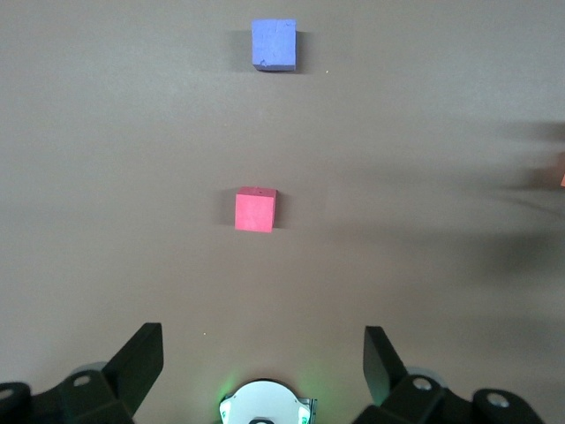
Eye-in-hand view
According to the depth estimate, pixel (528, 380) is 27 inches from the camera.
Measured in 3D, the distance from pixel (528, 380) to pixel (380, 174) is 21 inches.
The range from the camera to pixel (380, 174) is 23 inches.
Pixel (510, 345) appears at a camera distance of 26 inches.
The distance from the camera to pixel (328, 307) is 26 inches.
